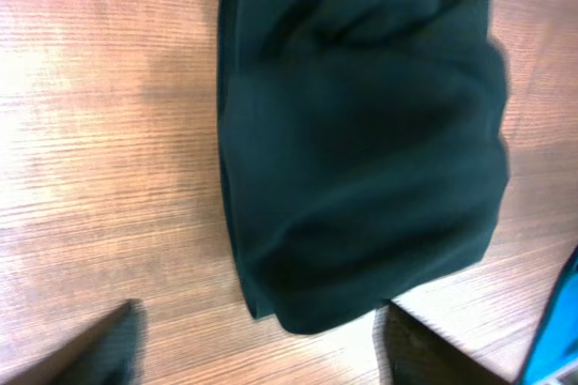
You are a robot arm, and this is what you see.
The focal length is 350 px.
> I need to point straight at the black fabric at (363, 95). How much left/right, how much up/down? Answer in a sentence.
Translate 5.7 cm right and 3.6 cm up.
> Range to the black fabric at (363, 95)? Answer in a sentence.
The black fabric at (363, 95) sits about 19.3 cm away.
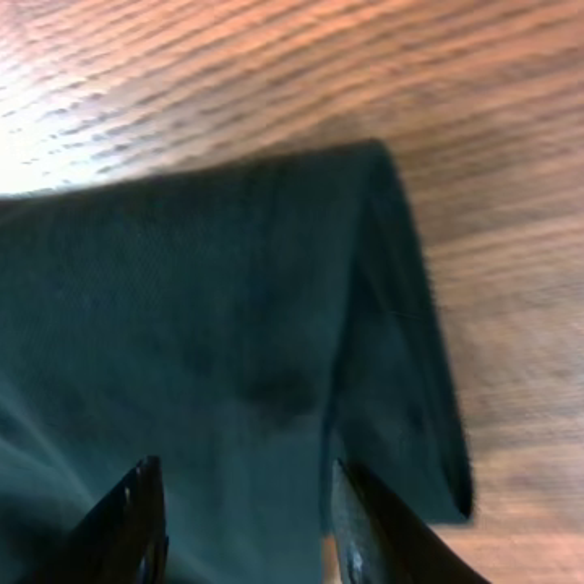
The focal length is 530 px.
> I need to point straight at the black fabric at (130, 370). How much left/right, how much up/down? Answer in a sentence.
Translate 2.9 cm left and 0.5 cm up.
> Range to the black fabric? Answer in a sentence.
The black fabric sits about 11.9 cm away.
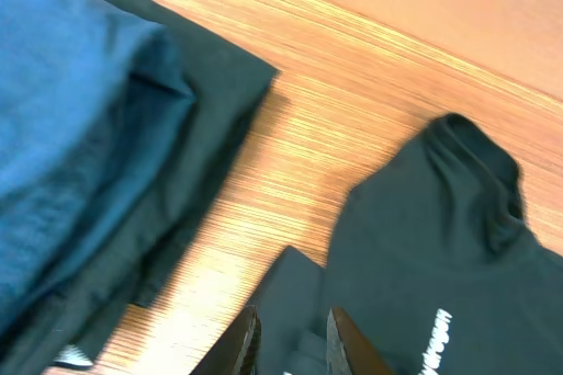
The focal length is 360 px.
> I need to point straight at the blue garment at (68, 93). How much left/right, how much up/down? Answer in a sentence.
Translate 11.3 cm left and 4.1 cm up.
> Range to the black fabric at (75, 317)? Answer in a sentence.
The black fabric at (75, 317) sits about 19.6 cm away.
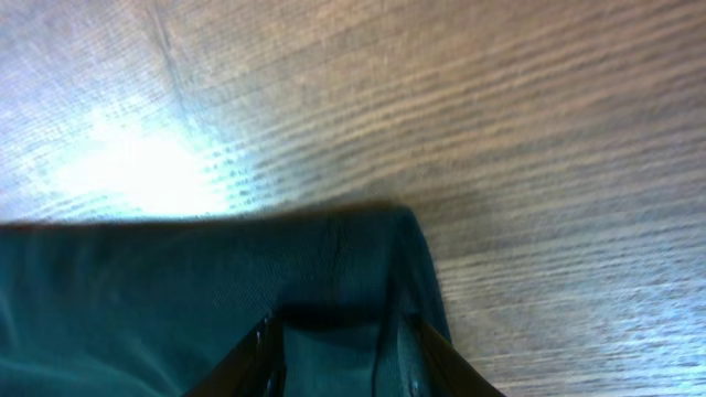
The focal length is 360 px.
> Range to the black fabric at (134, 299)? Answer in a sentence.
The black fabric sits about 12.8 cm away.
